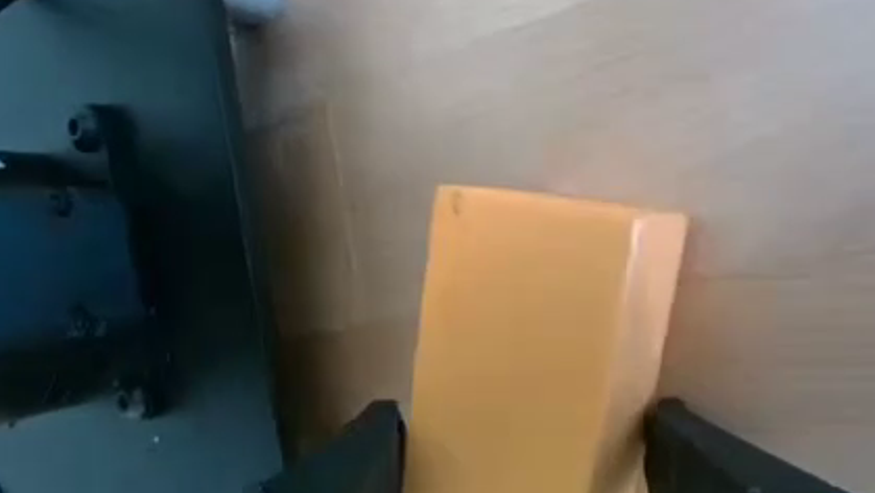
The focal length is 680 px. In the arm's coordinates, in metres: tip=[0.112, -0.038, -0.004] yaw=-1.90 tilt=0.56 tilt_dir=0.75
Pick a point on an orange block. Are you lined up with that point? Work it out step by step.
Orange block: at (537, 416)
Where the gripper would land: (511, 437)
Offset right in the picture: about 0.008 m
Offset up in the picture: about 0.006 m
Picture right, in the arm's axes = (cos(yaw), sin(yaw)) = (cos(-1.90), sin(-1.90)) = (-0.323, -0.946)
Picture up, in the arm's axes = (-sin(yaw), cos(yaw)) = (0.946, -0.323)
Move = offset right * picture right + offset up * picture up = 0.008 * (-0.323, -0.946) + 0.006 * (0.946, -0.323) = (0.003, -0.010) m
Goal = tip + move = (0.112, -0.038) + (0.003, -0.010) = (0.115, -0.048) m
Length of the move = sqrt(0.003^2 + (-0.010)^2) = 0.010 m
Lined up (within 0.02 m)? 0.010 < 0.02, so yes
